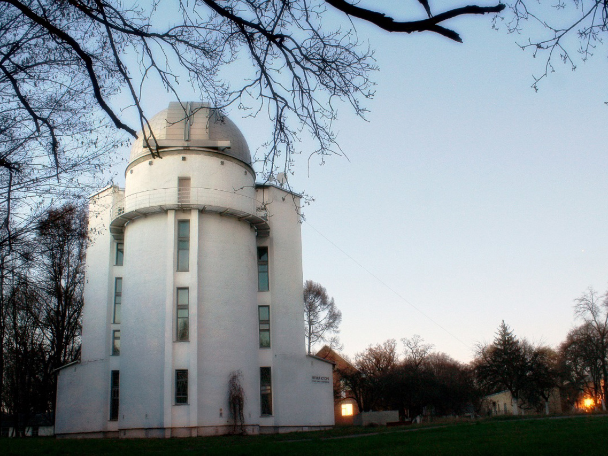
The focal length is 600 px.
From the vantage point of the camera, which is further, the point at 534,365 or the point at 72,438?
the point at 534,365

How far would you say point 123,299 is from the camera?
28361 millimetres

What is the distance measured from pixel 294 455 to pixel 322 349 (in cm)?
5499

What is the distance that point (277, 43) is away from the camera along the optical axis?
6.65 m

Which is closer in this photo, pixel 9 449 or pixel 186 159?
pixel 9 449

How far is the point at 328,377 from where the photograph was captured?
3124 centimetres

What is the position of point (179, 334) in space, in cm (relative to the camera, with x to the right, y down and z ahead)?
(-561, 481, 2672)

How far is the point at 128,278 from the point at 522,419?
68.1 feet

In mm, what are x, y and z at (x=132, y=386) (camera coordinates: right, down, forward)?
(-7644, 7066, 26459)

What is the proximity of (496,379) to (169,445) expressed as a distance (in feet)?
104

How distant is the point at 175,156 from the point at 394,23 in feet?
80.3

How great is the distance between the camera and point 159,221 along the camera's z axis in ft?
92.9

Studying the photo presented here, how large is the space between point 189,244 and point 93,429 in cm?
989

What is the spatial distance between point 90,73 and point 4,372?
42.9 metres

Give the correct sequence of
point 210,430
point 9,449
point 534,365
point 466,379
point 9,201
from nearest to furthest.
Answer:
point 9,201 < point 9,449 < point 210,430 < point 534,365 < point 466,379

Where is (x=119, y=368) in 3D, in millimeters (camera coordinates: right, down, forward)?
(-8710, 6636, 27954)

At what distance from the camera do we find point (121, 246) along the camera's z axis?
104 ft

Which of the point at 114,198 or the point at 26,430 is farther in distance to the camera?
the point at 26,430

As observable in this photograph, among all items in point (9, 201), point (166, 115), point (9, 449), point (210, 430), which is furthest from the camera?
point (166, 115)

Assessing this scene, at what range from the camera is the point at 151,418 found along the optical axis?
25.7 meters

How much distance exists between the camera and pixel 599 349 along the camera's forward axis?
49285mm

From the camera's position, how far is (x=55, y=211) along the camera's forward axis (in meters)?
11.7

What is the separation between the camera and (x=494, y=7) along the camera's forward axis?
5356mm
